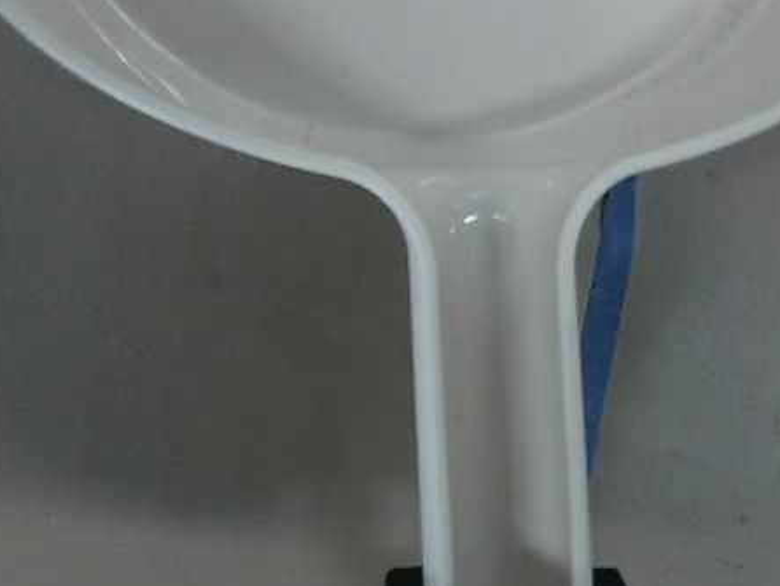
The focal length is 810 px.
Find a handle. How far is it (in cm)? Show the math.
Pixel: (492, 235)
Edge pixels: (420, 462), (585, 459)
Apparent span = sqrt((585 - 420)**2 + (462 - 459)**2) = 165 px
Real span ~ 3.0 cm
Distance = focal length * real span / apparent span = 810 * 3.0 / 165 = 14.7 cm
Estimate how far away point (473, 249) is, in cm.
15.0
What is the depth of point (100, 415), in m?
0.209
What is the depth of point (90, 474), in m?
0.210
